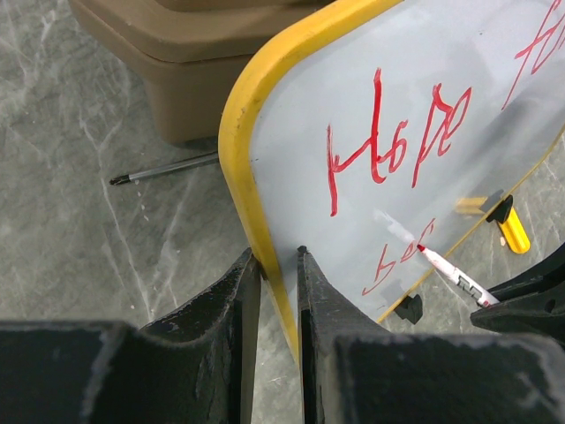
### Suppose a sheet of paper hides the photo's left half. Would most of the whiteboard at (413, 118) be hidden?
No.

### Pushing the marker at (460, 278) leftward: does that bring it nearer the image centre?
Yes.

